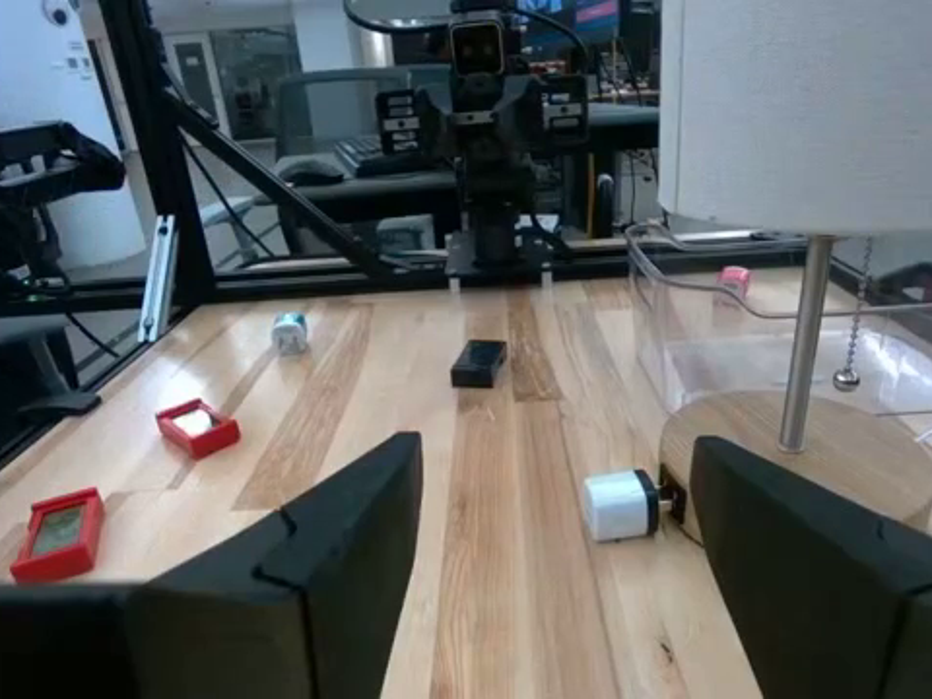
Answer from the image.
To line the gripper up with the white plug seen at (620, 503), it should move 0.05 metres to the right and 0.14 metres down.
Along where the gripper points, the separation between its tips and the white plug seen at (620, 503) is 0.19 metres.
